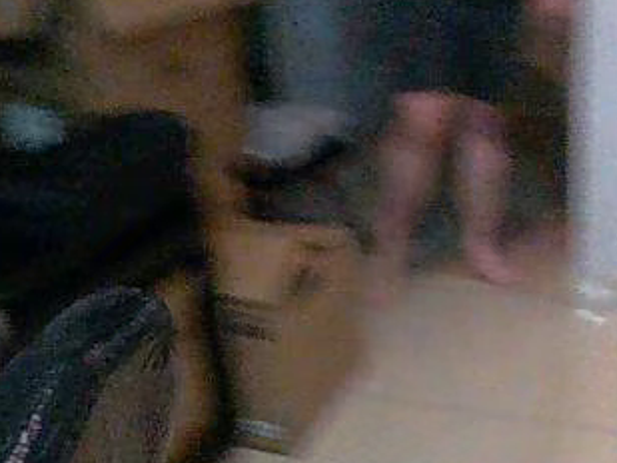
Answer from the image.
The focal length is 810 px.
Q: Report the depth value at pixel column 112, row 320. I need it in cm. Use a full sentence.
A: The estimated depth of pixel column 112, row 320 from the camera is 8.8 cm.
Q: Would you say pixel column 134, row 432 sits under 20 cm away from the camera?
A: Yep.
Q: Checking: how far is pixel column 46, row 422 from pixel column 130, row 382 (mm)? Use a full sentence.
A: Pixel column 46, row 422 and pixel column 130, row 382 are 15 mm apart.
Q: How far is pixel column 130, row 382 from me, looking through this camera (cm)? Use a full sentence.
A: Pixel column 130, row 382 has a depth from the camera of 8.2 cm.
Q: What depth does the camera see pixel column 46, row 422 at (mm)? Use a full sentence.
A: The z-distance from the camera to pixel column 46, row 422 is 68 mm.
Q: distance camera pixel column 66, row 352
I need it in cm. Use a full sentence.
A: Pixel column 66, row 352 lies at roughly 7.9 cm from the camera.
